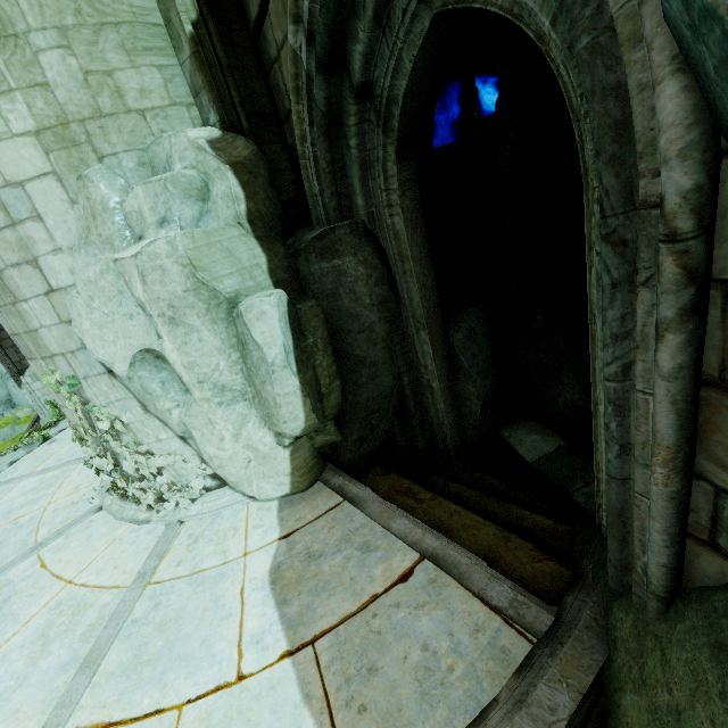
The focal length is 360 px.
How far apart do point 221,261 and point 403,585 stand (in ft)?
12.7

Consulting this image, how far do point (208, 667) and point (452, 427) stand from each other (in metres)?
4.04

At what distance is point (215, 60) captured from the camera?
4062 mm

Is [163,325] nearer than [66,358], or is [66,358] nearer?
[163,325]

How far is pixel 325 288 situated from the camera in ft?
15.3

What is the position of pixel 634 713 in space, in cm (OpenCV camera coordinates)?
(164, 212, 221)

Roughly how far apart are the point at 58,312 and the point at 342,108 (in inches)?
167

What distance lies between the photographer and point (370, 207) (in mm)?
4516

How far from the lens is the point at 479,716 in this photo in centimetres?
261

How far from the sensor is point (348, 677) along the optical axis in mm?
3080

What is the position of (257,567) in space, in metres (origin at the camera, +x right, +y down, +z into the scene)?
(-1.28, 2.44, 4.38)

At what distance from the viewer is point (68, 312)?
4570 millimetres

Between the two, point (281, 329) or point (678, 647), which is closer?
point (678, 647)

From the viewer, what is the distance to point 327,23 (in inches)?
122

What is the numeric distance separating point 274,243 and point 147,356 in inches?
82.0

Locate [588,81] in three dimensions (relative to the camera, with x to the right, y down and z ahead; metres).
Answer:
(0.95, -1.20, 1.55)

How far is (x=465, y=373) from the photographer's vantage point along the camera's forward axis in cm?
525

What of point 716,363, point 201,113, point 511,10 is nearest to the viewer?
point 716,363

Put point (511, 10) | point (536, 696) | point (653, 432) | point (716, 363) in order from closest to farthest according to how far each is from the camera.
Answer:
1. point (716, 363)
2. point (653, 432)
3. point (511, 10)
4. point (536, 696)

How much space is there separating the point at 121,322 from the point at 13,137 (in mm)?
2118

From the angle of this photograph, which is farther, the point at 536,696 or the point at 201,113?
the point at 201,113

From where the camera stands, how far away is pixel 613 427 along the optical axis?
2133 mm

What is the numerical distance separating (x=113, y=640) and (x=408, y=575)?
131 inches
